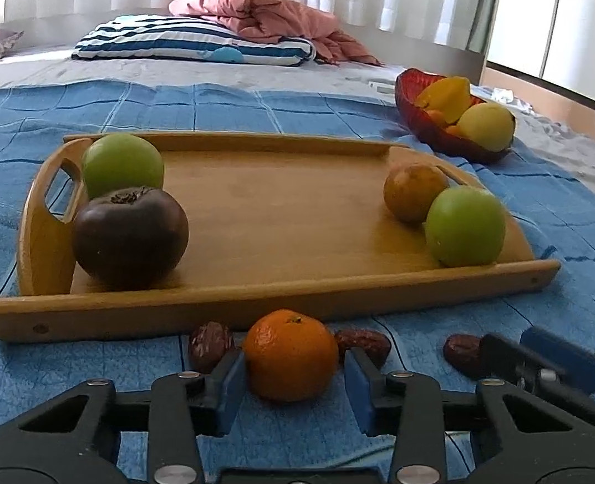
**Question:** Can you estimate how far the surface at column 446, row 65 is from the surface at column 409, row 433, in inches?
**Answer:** 80.7

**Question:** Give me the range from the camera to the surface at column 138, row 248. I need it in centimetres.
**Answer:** 19.2

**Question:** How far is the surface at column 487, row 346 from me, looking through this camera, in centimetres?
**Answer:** 18.4

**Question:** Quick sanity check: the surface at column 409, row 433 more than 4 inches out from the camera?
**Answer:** nope

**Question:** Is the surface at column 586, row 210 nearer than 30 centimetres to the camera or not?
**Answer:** nope

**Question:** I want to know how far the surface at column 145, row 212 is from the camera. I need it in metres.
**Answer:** 0.196

